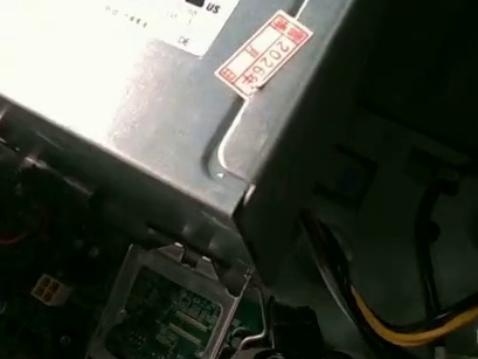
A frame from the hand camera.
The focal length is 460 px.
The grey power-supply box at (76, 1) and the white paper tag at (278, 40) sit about 34 mm from each other.
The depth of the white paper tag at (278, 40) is 70 mm.
